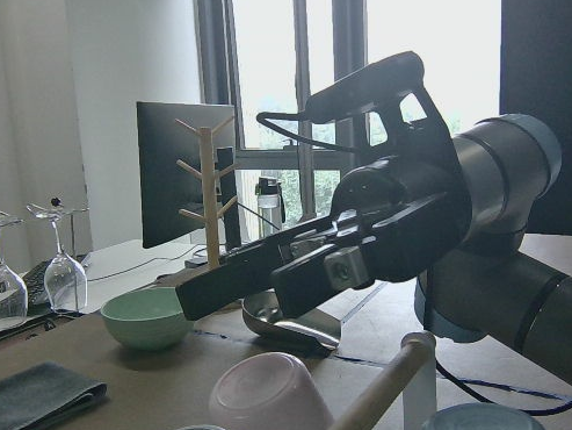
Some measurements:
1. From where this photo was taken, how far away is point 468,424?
30.0cm.
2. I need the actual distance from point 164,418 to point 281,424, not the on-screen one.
29.2cm.
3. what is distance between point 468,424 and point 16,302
97.1cm.
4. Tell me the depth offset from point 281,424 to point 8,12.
222.2cm.
